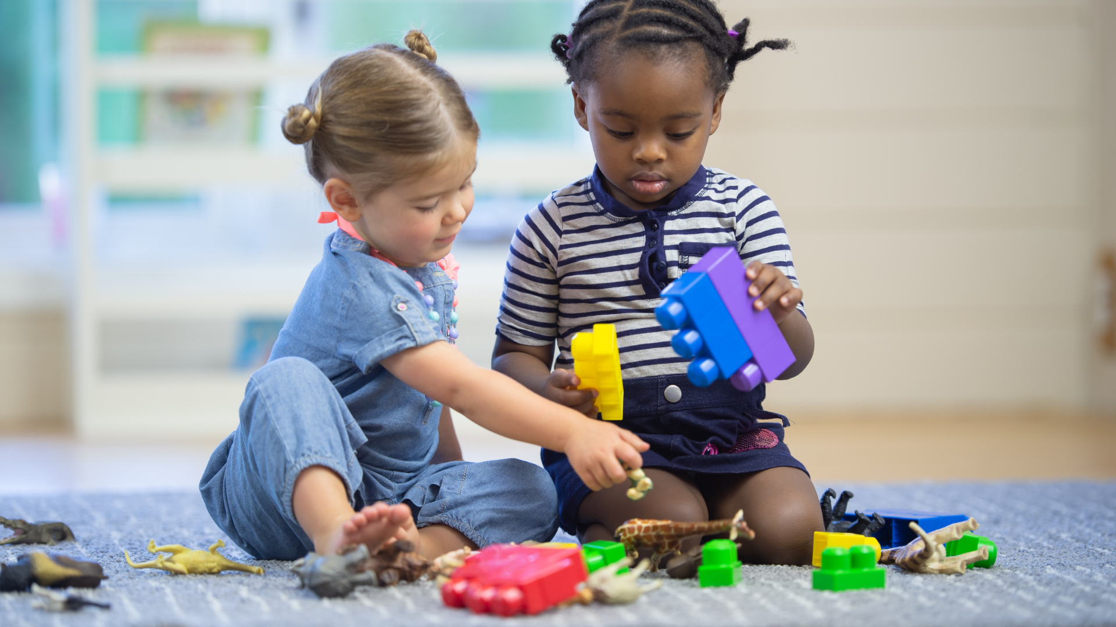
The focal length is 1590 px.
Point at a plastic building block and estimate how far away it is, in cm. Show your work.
Location: (515, 579)
Edge pixels: (442, 589), (585, 570)
Span in the image = sqrt((585 - 442)^2 + (589 - 570)^2) = 144 px
Real span: about 11.9 cm
Depth = focal length * real span / span in the image = 1590 * 11.9 / 144 = 131.4 cm
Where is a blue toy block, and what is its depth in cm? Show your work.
Location: (902, 525)
Edge pixels: (844, 519), (968, 519)
Span in the image = 968 - 844 = 124 px
Real span: about 12.5 cm
Depth = focal length * real span / span in the image = 1590 * 12.5 / 124 = 160.3 cm
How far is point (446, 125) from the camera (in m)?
1.505
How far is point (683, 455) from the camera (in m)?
1.593
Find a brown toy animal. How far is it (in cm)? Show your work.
Location: (674, 534)
Edge pixels: (616, 540), (753, 531)
Span in the image = sqrt((753 - 616)^2 + (540 - 531)^2) = 137 px
Real span: about 12.6 cm
Depth = focal length * real span / span in the image = 1590 * 12.6 / 137 = 146.2 cm
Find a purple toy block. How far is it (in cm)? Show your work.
Location: (747, 314)
Edge pixels: (713, 249), (777, 376)
Span in the image = sqrt((777 - 713)^2 + (376 - 249)^2) = 142 px
Real span: about 12.9 cm
Depth = focal length * real span / span in the image = 1590 * 12.9 / 142 = 144.4 cm
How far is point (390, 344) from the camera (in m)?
1.455
